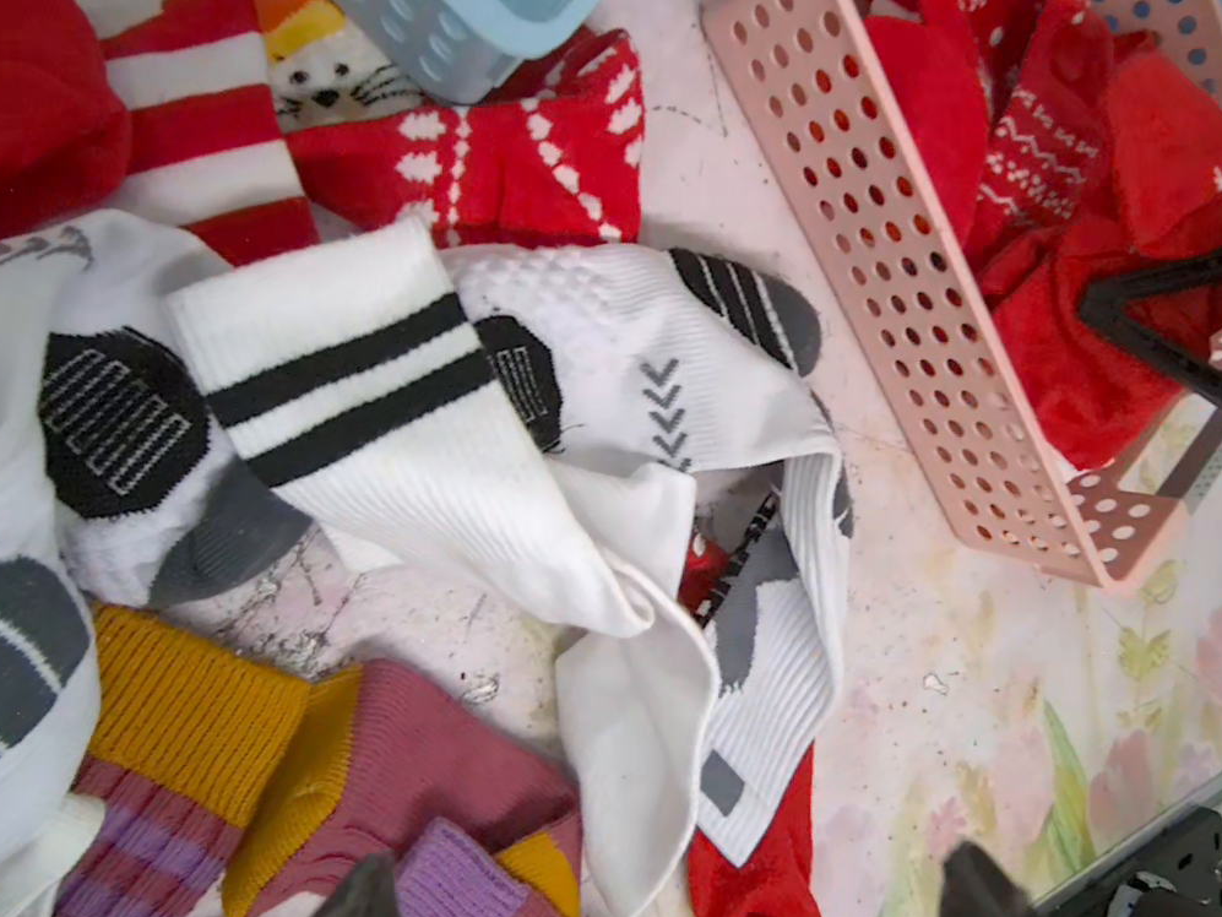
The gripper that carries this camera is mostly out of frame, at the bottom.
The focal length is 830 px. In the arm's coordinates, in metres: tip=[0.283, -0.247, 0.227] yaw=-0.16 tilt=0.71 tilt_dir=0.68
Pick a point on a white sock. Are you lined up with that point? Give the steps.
White sock: at (644, 376)
Spot straight below the gripper: (362, 612)
Gap right in the picture ~ 0.088 m
Gap up in the picture ~ 0.076 m
Picture right, in the arm's axes = (cos(yaw), sin(yaw)) = (cos(-0.16), sin(-0.16)) = (0.987, -0.159)
Picture up, in the arm's axes = (-sin(yaw), cos(yaw)) = (0.159, 0.987)
Move = gap right * picture right + gap up * picture up = 0.088 * (0.987, -0.159) + 0.076 * (0.159, 0.987) = (0.099, 0.061) m
Goal = tip + move = (0.283, -0.247) + (0.099, 0.061) = (0.382, -0.186) m
Distance to move = sqrt(0.099**2 + 0.061**2) = 0.116 m
Lined up (within 0.02 m)? 0.116 >= 0.02, so no
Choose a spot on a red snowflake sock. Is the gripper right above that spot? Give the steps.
Red snowflake sock: at (521, 167)
Spot straight below the gripper: (362, 612)
Gap right in the picture ~ 0.045 m
Gap up in the picture ~ 0.141 m
Picture right, in the arm's axes = (cos(yaw), sin(yaw)) = (cos(-0.16), sin(-0.16)) = (0.987, -0.159)
Picture up, in the arm's axes = (-sin(yaw), cos(yaw)) = (0.159, 0.987)
Move = gap right * picture right + gap up * picture up = 0.045 * (0.987, -0.159) + 0.141 * (0.159, 0.987) = (0.067, 0.132) m
Goal = tip + move = (0.283, -0.247) + (0.067, 0.132) = (0.350, -0.115) m
Distance to move = sqrt(0.067**2 + 0.132**2) = 0.148 m
Lined up (within 0.02 m)? 0.148 >= 0.02, so no
